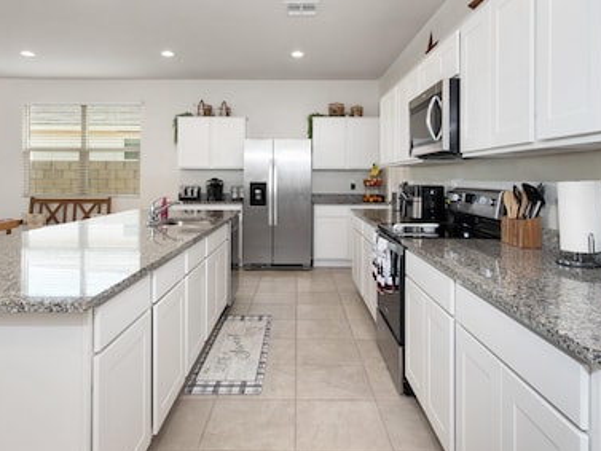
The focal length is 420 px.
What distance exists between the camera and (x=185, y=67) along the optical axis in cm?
530

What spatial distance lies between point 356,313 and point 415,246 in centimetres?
181

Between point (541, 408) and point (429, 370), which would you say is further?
point (429, 370)

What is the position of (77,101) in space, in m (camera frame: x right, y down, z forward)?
(-3.32, -1.86, 5.93)

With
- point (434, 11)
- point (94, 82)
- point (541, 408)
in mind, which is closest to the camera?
point (541, 408)

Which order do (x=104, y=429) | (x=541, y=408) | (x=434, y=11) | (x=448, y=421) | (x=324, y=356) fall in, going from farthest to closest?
(x=434, y=11) → (x=324, y=356) → (x=448, y=421) → (x=104, y=429) → (x=541, y=408)

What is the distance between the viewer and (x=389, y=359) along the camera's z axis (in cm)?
258

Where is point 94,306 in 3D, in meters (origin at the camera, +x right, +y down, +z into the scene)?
(-0.59, 0.23, 1.21)

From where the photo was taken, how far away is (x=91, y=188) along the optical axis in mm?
6113

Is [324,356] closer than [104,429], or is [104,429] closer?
[104,429]

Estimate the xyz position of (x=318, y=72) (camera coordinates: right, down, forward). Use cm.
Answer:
(23, -212, 557)

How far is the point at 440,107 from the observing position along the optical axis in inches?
97.7

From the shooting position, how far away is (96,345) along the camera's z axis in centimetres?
125

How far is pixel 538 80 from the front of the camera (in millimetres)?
1596

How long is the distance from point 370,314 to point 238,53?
10.6ft

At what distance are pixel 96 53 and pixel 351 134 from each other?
337 centimetres

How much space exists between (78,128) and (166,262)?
5.22 metres

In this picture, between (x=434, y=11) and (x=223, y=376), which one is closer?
(x=223, y=376)

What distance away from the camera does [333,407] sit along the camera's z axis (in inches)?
89.8

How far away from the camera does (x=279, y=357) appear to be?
285cm

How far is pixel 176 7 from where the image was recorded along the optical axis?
135 inches

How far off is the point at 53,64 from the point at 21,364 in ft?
17.2

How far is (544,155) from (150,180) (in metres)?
5.28
